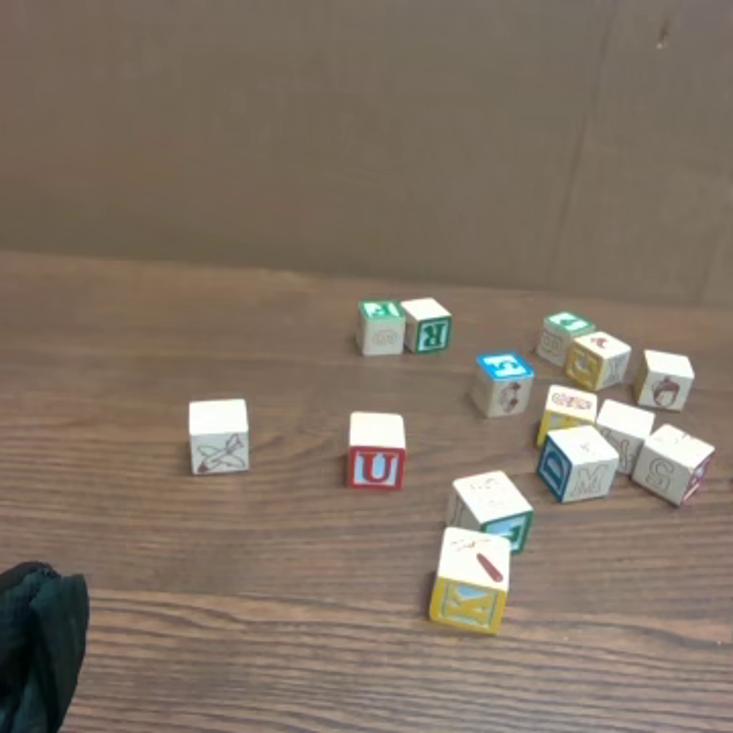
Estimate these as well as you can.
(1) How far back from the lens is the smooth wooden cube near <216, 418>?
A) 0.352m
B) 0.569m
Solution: A
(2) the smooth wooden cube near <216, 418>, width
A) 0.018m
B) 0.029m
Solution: B
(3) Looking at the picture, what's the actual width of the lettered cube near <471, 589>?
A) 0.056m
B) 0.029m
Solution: B
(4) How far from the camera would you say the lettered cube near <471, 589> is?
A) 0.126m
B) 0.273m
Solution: B
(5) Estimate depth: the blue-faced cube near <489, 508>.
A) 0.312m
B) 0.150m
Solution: A
